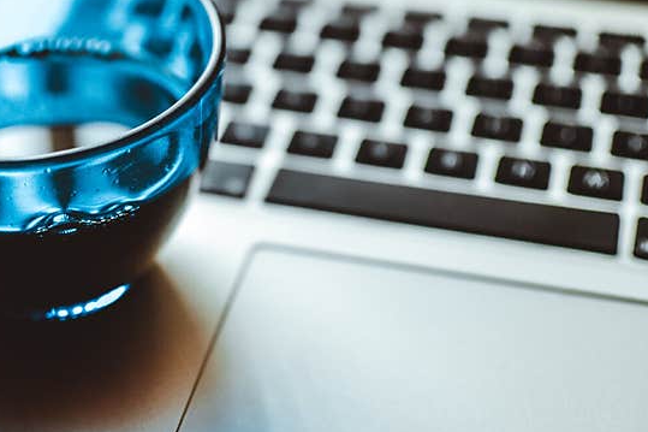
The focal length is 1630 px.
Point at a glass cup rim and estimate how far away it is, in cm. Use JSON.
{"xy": [49, 157], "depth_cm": 33.5}
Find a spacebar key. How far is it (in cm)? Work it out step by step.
Position in the image: (450, 211)
Edge pixels: (272, 184), (618, 232)
Apparent size = sqrt((618 - 272)^2 + (232 - 184)^2) = 349 px
True size: about 9.0 cm
Depth = focal length * true size / apparent size = 1630 * 9.0 / 349 = 42.0 cm
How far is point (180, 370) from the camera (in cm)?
38.0
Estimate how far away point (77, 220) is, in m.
0.351
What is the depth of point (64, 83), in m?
0.418
